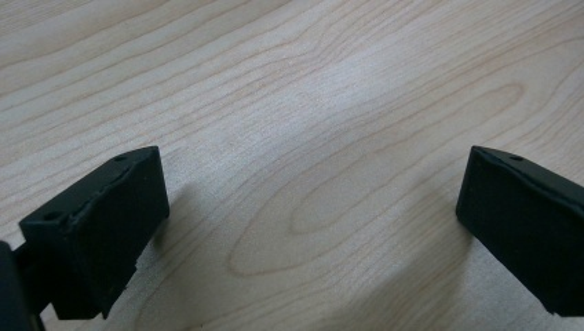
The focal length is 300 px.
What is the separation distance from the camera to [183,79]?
0.397 ft

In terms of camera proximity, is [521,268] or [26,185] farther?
[26,185]

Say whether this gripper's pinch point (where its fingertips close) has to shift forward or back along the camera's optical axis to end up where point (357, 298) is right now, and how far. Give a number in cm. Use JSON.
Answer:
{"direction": "back", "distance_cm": 2.0}

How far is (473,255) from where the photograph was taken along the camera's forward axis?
0.097 m

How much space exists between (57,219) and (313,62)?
10.3cm

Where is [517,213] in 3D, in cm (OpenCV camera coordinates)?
(5.1, 1.1, 6.7)

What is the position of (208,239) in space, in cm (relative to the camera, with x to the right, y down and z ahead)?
(-2.7, 2.4, 9.8)

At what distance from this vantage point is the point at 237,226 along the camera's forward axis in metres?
0.099

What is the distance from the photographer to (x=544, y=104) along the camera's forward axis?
0.393ft

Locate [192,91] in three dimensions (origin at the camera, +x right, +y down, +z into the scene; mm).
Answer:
(-40, -29, 119)

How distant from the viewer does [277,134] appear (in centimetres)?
11.2

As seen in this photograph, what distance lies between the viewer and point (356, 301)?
0.091m

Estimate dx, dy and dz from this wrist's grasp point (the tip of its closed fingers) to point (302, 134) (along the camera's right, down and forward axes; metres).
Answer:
(-0.006, -0.014, 0.001)

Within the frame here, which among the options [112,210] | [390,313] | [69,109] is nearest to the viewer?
[112,210]

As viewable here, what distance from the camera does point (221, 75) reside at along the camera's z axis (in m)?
0.122

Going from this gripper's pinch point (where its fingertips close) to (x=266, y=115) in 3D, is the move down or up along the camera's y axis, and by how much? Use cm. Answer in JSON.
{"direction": "up", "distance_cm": 2.1}

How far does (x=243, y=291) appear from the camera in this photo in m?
0.092

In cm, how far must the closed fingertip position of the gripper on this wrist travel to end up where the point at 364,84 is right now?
4.1

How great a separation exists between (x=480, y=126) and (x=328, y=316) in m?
0.090

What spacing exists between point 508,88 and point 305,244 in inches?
4.15

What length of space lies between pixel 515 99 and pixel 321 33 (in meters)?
0.085

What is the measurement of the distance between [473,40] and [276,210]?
115mm

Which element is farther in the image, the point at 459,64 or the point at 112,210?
the point at 459,64

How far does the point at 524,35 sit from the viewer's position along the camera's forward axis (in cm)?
13.3

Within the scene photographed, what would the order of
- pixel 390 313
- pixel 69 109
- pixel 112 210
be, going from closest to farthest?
pixel 112 210, pixel 390 313, pixel 69 109

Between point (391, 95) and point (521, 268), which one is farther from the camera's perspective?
point (391, 95)
